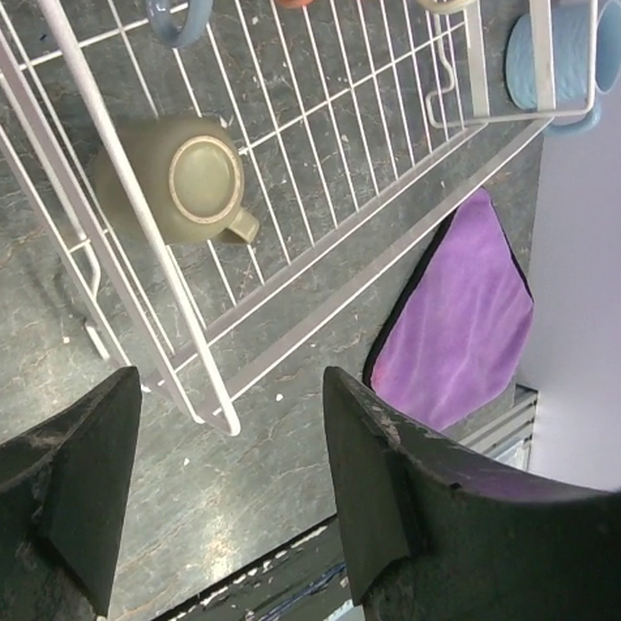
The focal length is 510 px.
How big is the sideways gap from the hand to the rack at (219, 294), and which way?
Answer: 9mm to the left, roughly.
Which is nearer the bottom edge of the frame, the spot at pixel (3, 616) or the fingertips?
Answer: The spot at pixel (3, 616) is nearer the bottom of the frame than the fingertips.
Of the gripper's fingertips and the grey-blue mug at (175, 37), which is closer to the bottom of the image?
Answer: The gripper's fingertips are closer to the bottom edge than the grey-blue mug at (175, 37).
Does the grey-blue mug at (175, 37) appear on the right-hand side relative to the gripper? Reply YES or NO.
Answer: NO
